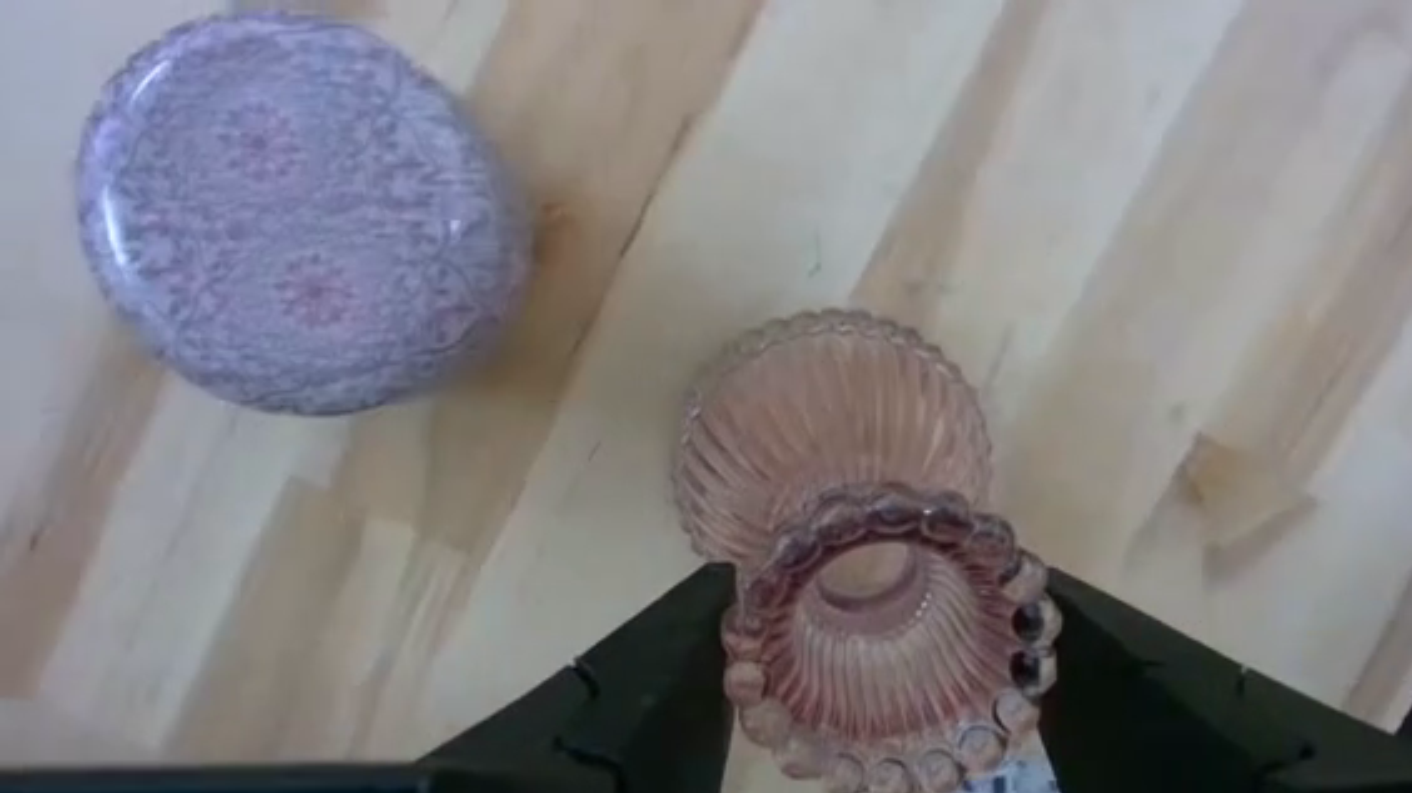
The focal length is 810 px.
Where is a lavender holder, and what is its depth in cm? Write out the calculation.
Position in the image: (296, 213)
Edge pixels: (140, 336), (447, 91)
Size in the image = sqrt((447 - 140)**2 + (336 - 91)**2) = 393 px
Actual size ~ 5.9 cm
Depth = focal length * actual size / size in the image = 810 * 5.9 / 393 = 12.2 cm
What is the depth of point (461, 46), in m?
0.157
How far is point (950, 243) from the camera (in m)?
0.184
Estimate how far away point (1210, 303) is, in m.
0.200
